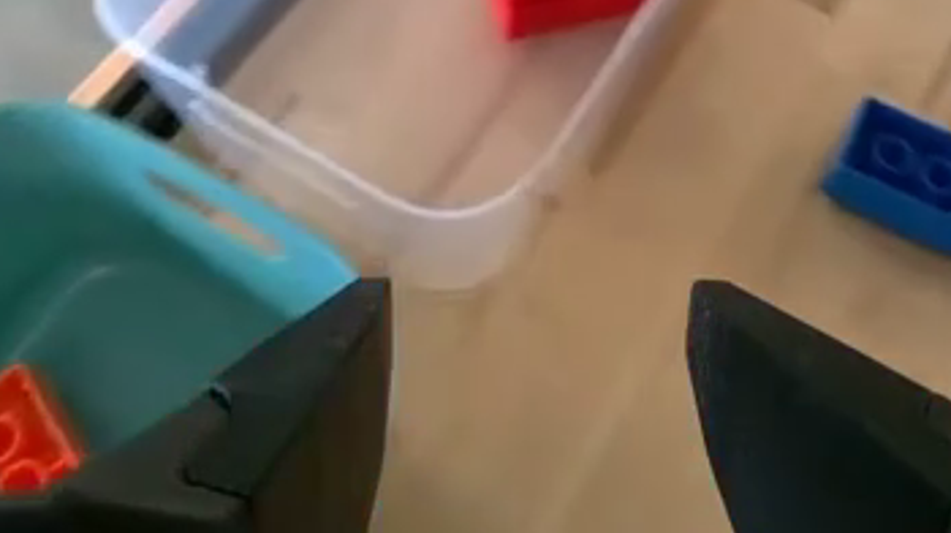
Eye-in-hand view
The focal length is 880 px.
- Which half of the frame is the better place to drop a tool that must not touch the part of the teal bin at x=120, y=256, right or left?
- right
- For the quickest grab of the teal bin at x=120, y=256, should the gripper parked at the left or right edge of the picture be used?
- left
